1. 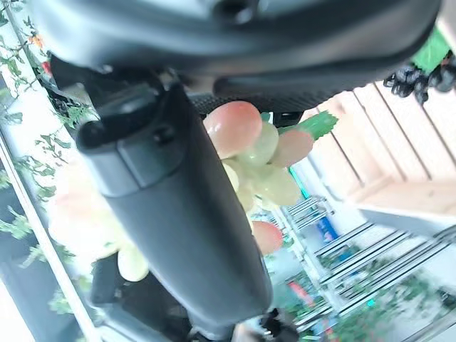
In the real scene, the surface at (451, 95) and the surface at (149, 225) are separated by 53.0 centimetres, point to point.
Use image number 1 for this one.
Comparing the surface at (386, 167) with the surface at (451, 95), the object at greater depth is the surface at (386, 167).
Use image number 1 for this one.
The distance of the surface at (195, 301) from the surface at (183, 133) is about 6.0 centimetres.
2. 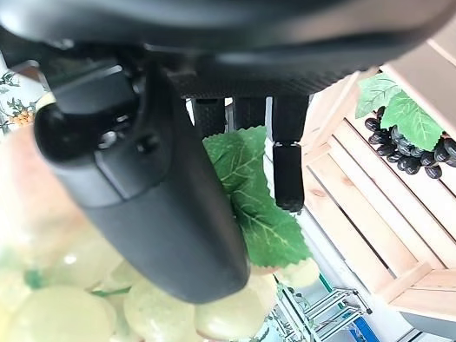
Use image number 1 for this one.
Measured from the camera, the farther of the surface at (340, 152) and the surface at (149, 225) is the surface at (340, 152).
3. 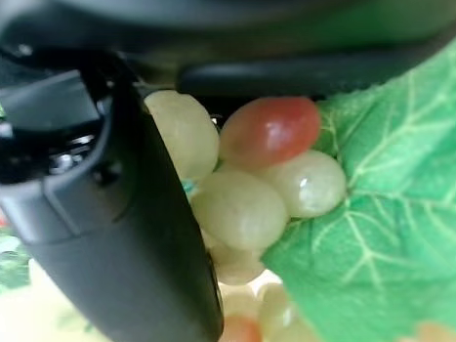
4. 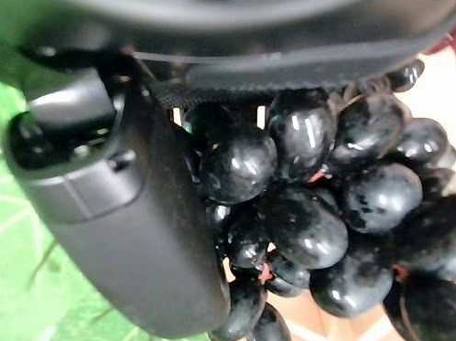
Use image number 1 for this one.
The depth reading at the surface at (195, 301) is 7.7 centimetres.
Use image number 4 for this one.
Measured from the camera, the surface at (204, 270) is 7.5 centimetres away.
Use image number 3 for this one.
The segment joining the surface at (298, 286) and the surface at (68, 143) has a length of 8.0 centimetres.
